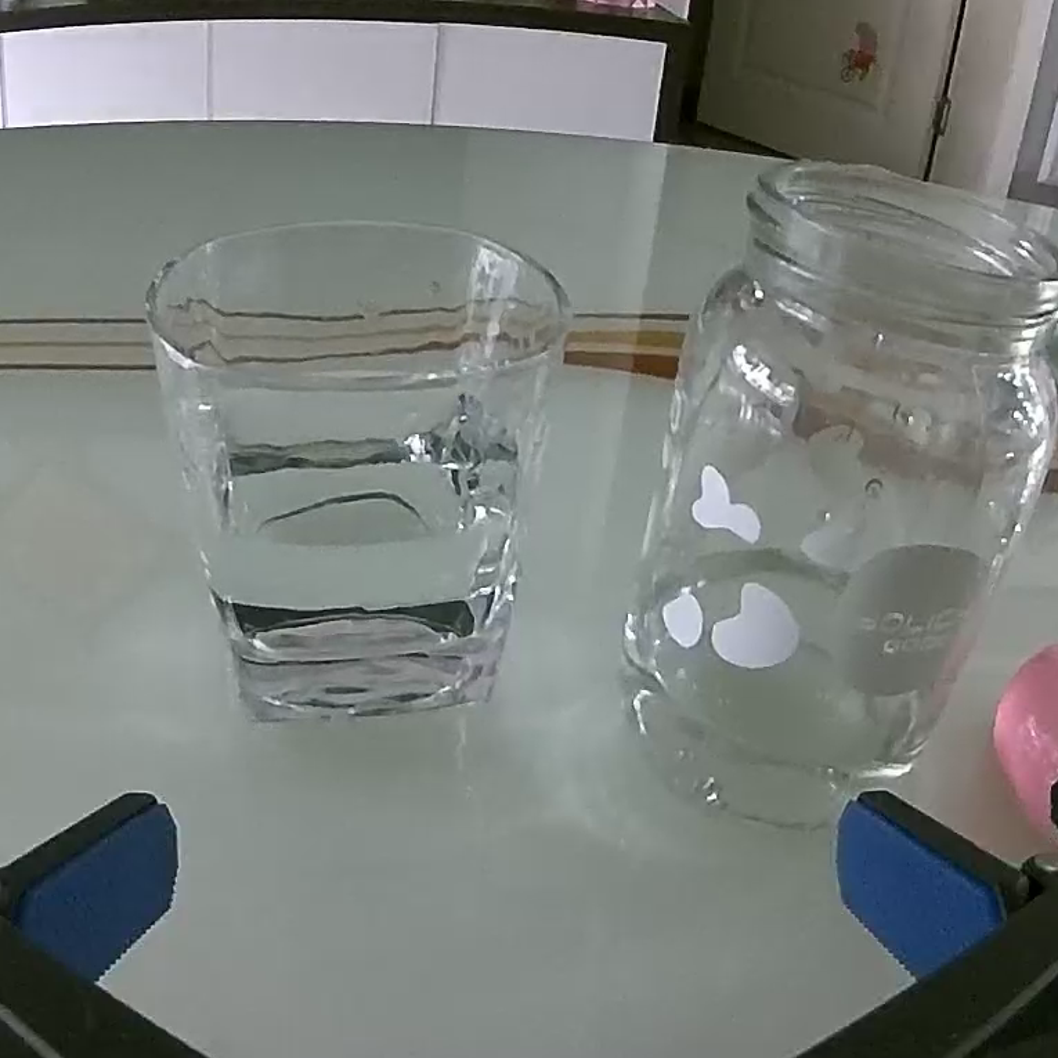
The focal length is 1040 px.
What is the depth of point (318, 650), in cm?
19.9
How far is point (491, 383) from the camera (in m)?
0.168
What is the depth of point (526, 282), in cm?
20.9
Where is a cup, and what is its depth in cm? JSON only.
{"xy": [340, 432], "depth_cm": 16.6}
